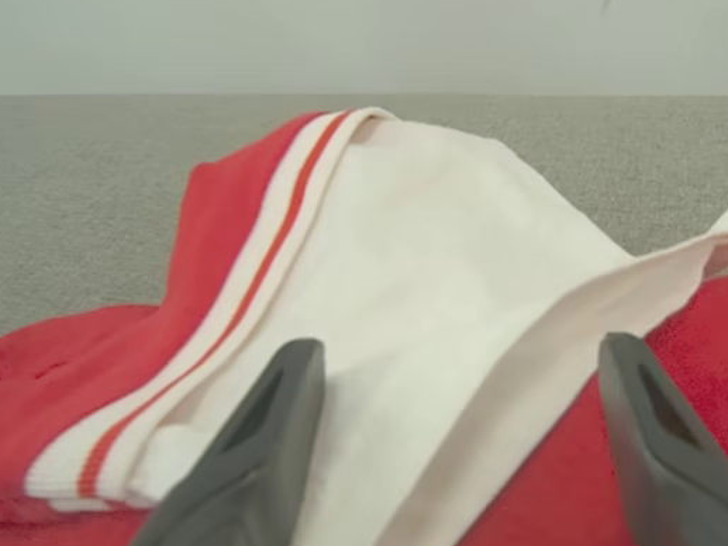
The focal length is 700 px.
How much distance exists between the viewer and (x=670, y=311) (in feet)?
0.432

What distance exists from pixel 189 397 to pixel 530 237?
0.269 feet

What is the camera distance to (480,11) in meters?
0.509

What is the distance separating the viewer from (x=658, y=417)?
89 mm

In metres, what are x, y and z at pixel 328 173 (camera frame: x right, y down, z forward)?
(-0.008, -0.024, 0.178)

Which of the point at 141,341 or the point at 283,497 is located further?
the point at 141,341

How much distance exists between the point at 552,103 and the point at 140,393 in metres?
0.262

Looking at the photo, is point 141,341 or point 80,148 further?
point 80,148

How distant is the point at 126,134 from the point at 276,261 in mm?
260

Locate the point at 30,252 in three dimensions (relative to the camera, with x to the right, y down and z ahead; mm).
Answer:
(-130, -7, 299)

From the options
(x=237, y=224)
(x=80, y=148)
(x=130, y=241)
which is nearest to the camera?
(x=237, y=224)

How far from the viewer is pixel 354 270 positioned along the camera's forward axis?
0.157 meters

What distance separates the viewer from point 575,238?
160 mm

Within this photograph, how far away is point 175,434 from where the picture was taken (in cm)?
12.7

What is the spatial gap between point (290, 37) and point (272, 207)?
449 mm

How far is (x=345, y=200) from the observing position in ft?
0.569

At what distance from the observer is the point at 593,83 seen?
1.643 feet

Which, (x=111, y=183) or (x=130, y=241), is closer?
(x=130, y=241)

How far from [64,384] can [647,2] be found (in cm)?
44.3

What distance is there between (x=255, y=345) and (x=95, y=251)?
0.543 ft

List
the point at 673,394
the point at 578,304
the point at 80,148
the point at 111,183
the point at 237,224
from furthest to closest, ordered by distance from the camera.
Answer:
the point at 80,148 > the point at 111,183 > the point at 237,224 > the point at 578,304 > the point at 673,394

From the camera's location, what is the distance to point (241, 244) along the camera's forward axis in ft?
0.561

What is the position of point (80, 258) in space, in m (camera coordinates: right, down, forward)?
(-0.106, -0.005, 0.287)
